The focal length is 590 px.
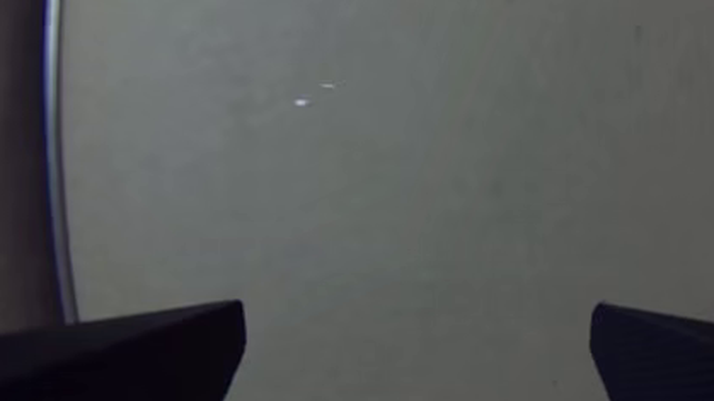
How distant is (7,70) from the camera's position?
531mm

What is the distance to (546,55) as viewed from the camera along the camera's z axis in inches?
18.65

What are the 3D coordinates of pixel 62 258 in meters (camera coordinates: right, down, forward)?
(-0.318, 0.065, 0.577)

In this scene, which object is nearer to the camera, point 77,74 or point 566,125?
point 566,125

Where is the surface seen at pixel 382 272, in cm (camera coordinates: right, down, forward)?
(2.2, 6.4, 52.2)

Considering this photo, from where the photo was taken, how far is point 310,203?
52.6 centimetres

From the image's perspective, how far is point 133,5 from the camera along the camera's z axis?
53.5 cm

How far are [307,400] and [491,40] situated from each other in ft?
1.234

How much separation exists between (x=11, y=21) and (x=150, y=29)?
0.557ft

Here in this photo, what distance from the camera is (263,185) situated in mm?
532

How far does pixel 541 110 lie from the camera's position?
0.480 metres

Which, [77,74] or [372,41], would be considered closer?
[372,41]

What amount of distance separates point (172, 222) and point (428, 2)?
1.032ft

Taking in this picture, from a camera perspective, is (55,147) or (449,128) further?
(55,147)

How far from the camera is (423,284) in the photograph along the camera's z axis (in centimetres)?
51.7

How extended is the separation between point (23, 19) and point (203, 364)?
610 millimetres

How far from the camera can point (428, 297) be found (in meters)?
0.518

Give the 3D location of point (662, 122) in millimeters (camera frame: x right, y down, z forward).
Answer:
(264, -66, 461)

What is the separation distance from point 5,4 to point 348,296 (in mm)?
465

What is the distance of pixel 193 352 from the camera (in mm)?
85

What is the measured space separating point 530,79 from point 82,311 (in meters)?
0.514
